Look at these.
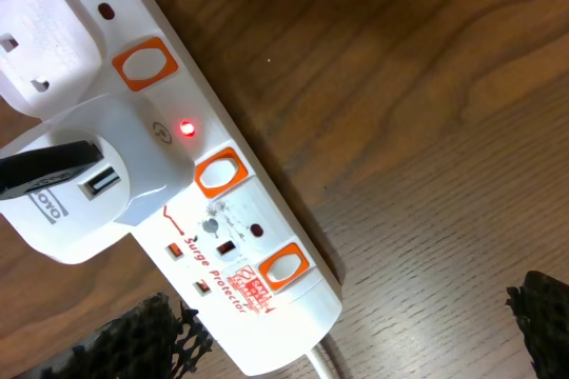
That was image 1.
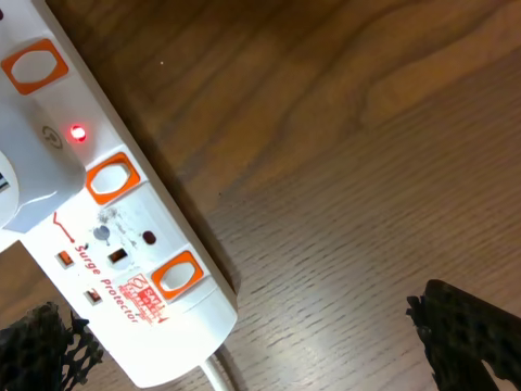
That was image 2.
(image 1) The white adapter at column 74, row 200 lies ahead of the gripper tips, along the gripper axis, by 3.2 cm.
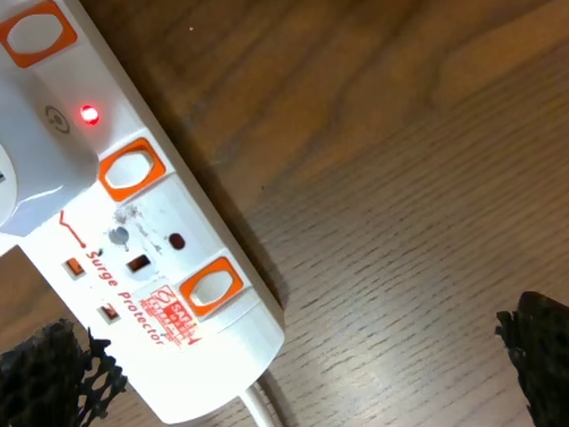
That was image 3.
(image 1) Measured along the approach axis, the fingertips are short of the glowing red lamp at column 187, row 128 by 7.0 cm.
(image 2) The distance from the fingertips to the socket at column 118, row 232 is 7.9 cm.
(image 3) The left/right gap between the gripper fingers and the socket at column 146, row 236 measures 4.9 cm left.
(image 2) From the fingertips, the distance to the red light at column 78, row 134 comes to 10.0 cm.
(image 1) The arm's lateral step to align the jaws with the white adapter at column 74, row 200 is 9.0 cm left.
